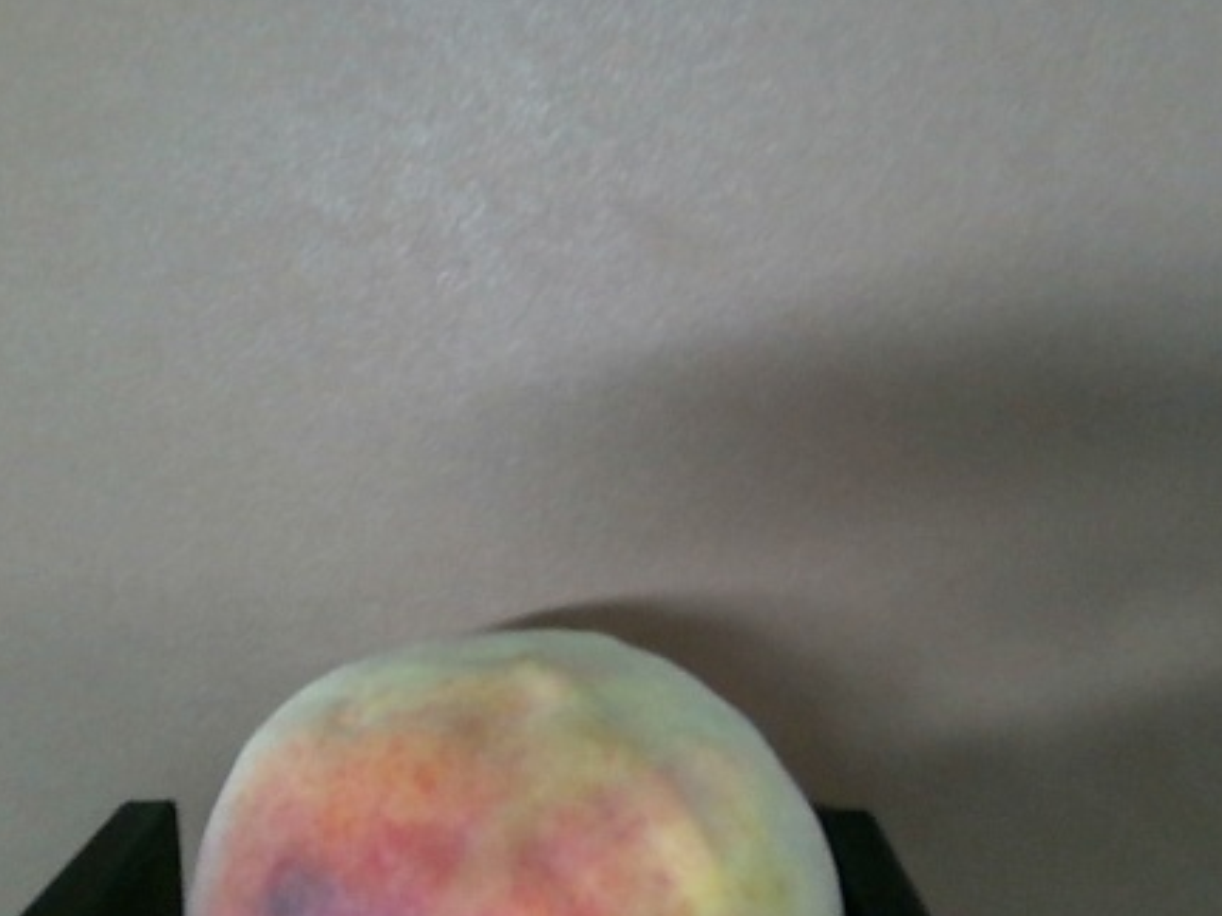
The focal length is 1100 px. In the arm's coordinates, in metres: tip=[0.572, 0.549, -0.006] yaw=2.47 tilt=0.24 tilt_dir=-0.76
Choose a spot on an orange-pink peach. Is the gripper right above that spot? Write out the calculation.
Orange-pink peach: at (517, 872)
Spot straight below the gripper: (507, 834)
Error right in the picture ≈ 0.017 m
Error up in the picture ≈ 0.021 m (measured in the arm's xy plane; from this camera angle, the point appears below the landing spot)
Picture right, in the arm's axes = (cos(yaw), sin(yaw)) = (cos(2.47), sin(2.47)) = (-0.783, 0.622)
Picture up, in the arm's axes = (-sin(yaw), cos(yaw)) = (-0.622, -0.783)
Move = error right × picture right + error up × picture up = 0.017 × (-0.783, 0.622) + 0.021 × (-0.622, -0.783) = (-0.026, -0.006) m
Target = tip + move = (0.572, 0.549) + (-0.026, -0.006) = (0.546, 0.543) m
Length of the move = √((-0.026)² + (-0.006)²) = 0.027 m
Lined up (within 0.02 m)? 0.027 ≥ 0.02, so no
